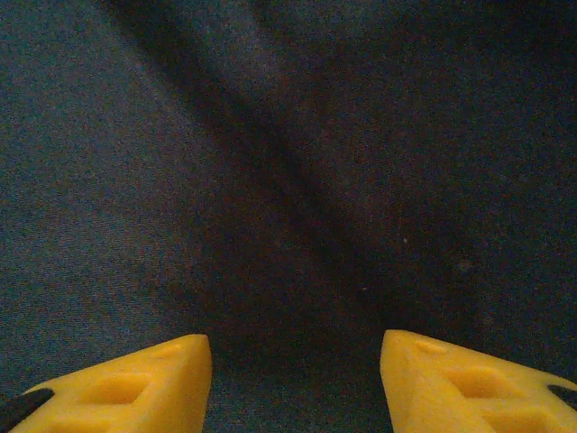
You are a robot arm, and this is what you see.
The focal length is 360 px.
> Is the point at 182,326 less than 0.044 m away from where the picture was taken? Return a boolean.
False
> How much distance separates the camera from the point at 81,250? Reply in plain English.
The estimated depth of the point at 81,250 from the camera is 0.118 m.
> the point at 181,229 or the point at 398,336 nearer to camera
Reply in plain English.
For the point at 181,229 versus the point at 398,336, closer to the camera is the point at 398,336.
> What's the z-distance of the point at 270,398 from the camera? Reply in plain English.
The distance from the camera to the point at 270,398 is 0.104 m.
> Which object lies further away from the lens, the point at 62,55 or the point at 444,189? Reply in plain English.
When the point at 62,55 and the point at 444,189 are compared by camera distance, the farther is the point at 62,55.
